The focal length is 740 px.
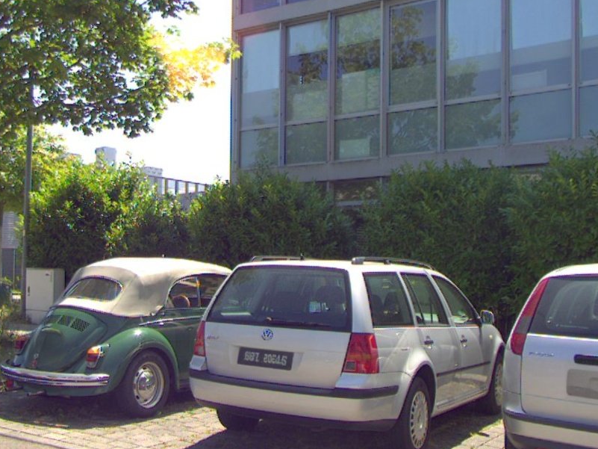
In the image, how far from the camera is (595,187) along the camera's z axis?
404 inches

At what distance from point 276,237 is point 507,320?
7.42 m

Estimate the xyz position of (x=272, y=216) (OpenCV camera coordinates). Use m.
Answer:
(-0.48, -0.13, 12.60)

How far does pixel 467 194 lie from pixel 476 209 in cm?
26

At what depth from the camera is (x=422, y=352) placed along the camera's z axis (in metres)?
6.04

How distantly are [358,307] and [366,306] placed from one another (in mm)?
136

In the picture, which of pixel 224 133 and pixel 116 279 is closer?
pixel 116 279

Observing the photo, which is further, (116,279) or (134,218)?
(134,218)

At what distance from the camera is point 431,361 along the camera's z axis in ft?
20.1

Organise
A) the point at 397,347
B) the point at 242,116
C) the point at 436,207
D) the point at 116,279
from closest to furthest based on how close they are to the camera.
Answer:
1. the point at 397,347
2. the point at 116,279
3. the point at 436,207
4. the point at 242,116

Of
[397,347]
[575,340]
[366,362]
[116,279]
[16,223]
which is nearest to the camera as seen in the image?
[575,340]

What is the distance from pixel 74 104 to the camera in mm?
10056

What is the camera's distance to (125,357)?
258 inches

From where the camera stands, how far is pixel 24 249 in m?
15.2

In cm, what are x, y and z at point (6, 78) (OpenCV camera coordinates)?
(-376, -182, 908)

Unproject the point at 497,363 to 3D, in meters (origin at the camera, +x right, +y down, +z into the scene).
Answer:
(1.26, 0.87, 5.02)

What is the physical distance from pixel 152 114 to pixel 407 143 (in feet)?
19.0

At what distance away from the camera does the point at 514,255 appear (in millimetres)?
11188

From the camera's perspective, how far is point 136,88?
11.1 metres

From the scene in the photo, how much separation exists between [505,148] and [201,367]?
34.7 feet

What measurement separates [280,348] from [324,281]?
0.59 meters

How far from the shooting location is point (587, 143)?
12.1m

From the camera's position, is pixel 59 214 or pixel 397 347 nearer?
pixel 397 347
